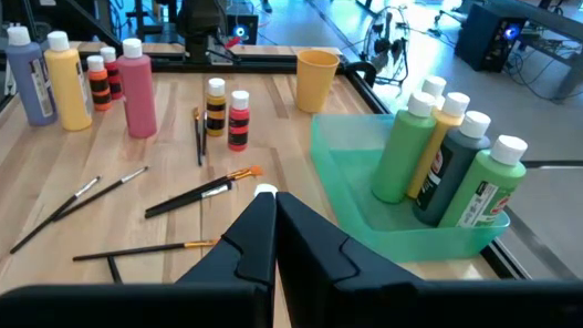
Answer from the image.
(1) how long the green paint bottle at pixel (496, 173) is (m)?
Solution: 0.113 m
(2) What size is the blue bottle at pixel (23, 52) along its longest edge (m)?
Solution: 0.162 m
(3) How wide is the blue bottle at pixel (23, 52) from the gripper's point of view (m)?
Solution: 0.049 m
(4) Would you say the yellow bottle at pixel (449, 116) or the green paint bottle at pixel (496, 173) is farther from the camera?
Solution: The yellow bottle
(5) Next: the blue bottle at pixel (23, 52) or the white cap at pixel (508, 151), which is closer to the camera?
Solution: The white cap
